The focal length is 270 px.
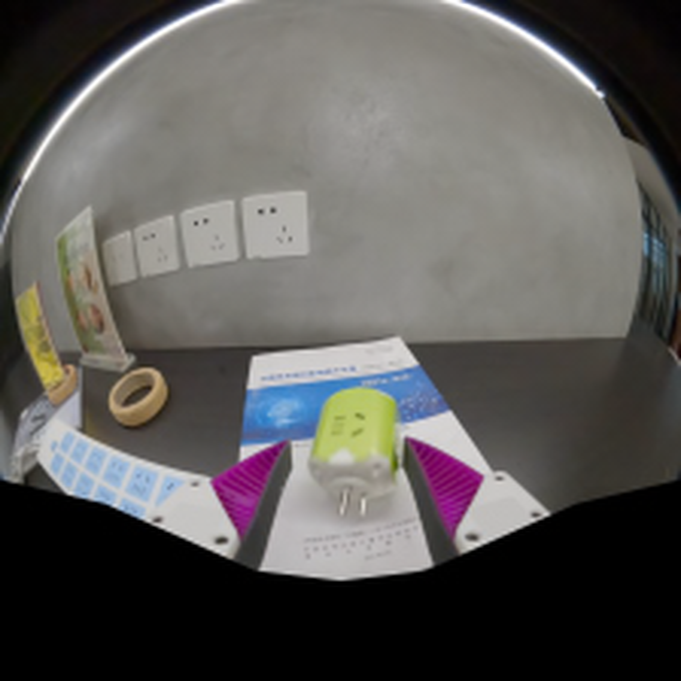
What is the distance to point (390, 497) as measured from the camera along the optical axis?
178mm

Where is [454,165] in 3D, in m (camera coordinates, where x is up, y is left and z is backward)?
(0.238, -0.155, -0.281)

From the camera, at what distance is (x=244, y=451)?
22.0 centimetres

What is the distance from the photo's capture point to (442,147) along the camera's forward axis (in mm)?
268

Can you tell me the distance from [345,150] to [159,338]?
437 mm

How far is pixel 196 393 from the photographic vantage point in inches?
12.50

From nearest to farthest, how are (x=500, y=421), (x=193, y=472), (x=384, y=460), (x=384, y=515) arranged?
(x=384, y=460), (x=384, y=515), (x=193, y=472), (x=500, y=421)

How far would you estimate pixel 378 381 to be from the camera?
0.303 meters

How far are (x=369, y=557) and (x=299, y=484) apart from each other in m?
0.084

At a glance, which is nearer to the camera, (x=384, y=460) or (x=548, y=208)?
(x=384, y=460)

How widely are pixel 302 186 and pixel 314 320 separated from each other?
19.4 centimetres

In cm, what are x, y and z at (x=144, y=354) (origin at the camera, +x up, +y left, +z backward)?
(-2.8, 37.7, -40.6)

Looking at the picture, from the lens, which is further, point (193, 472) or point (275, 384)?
point (275, 384)

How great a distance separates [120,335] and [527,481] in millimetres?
692

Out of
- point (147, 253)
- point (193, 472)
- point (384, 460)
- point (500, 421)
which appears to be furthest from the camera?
point (147, 253)

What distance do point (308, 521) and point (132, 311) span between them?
463 mm

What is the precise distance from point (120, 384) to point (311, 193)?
0.389 m

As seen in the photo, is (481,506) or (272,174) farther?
(272,174)

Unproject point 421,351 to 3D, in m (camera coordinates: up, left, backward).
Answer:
(-0.017, -0.123, -0.395)

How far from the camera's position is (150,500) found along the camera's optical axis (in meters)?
0.145

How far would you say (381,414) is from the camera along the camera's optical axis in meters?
0.170

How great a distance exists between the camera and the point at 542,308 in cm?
38.2

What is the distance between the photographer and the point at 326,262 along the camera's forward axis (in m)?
0.353
